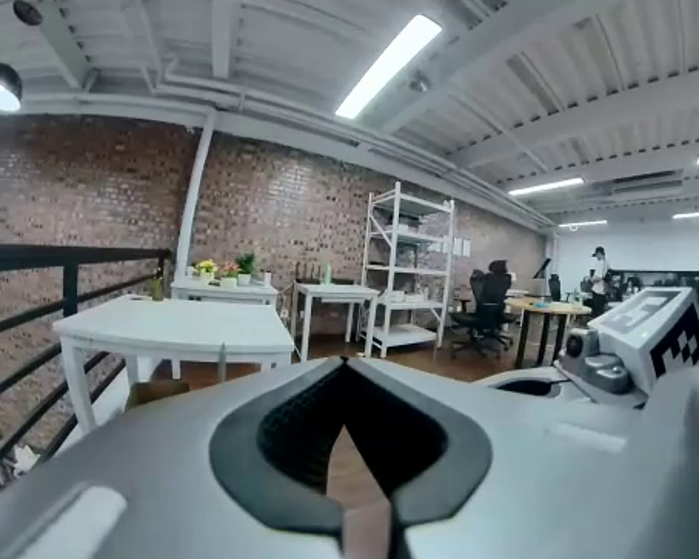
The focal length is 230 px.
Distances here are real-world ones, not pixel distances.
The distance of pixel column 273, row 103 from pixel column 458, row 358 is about 3.41 m.
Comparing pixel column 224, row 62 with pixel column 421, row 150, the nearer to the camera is pixel column 224, row 62.
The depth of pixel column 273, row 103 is 1.86 m.
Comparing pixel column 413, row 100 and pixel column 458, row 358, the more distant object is pixel column 458, row 358.
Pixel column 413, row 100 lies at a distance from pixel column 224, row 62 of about 1.78 m.
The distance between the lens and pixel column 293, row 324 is 2.50 m.
